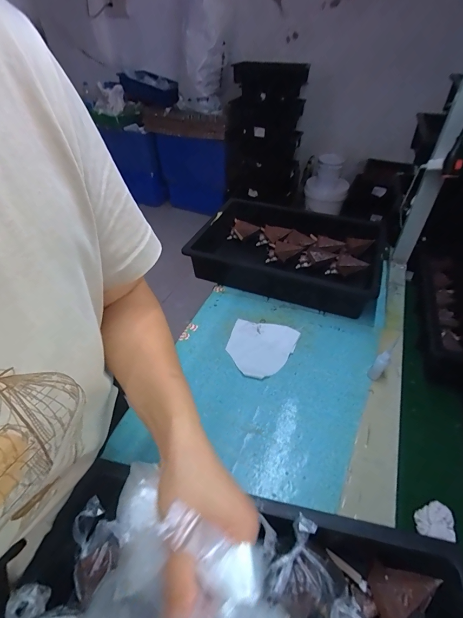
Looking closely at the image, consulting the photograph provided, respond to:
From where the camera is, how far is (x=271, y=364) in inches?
24.01

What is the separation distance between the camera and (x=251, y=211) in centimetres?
94.8

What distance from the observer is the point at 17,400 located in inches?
7.66

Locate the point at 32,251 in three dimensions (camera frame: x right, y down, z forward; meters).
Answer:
(-0.118, -0.034, 0.185)

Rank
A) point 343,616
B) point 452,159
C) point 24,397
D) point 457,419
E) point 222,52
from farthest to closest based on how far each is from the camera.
point 222,52
point 452,159
point 457,419
point 343,616
point 24,397

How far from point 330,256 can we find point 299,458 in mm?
506

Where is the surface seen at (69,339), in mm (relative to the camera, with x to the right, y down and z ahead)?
(-115, 21, 223)

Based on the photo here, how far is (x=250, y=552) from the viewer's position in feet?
0.724

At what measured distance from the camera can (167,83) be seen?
235.0 centimetres

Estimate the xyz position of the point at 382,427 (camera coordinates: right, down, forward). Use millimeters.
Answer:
(254, 200, 528)

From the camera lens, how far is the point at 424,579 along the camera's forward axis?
1.128 feet

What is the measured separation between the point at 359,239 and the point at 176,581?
83.5 cm

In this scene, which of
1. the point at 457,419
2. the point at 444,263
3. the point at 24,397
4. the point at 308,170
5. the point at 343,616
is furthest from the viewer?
the point at 308,170

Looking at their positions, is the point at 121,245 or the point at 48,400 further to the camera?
the point at 121,245

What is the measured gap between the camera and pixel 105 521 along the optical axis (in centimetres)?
36.3

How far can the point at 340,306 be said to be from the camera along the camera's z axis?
68.7 cm

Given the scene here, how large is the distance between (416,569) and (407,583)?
0.073ft

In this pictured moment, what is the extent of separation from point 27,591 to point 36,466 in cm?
15.4

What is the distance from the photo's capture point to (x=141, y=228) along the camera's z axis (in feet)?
0.968

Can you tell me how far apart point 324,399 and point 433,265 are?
568 millimetres

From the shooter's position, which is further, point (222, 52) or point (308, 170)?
point (308, 170)

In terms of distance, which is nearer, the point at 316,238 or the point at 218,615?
the point at 218,615

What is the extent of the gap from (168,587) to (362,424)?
1.362 ft
